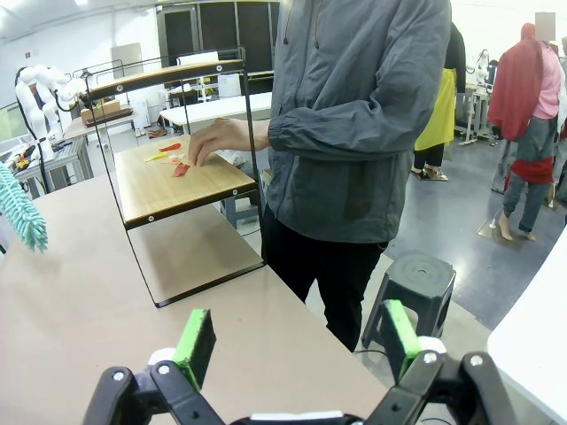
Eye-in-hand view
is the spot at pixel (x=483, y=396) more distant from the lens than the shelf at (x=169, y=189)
No
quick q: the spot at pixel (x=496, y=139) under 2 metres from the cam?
No
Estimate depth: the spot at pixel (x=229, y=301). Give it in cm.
Looks like 49.1 centimetres.
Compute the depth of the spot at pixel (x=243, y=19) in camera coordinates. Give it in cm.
Approximately 638.5 centimetres.
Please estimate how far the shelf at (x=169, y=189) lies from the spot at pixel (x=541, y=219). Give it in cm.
About 277.5 centimetres, straight-line.
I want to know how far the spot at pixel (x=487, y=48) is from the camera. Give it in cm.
It's 384.7 centimetres away.
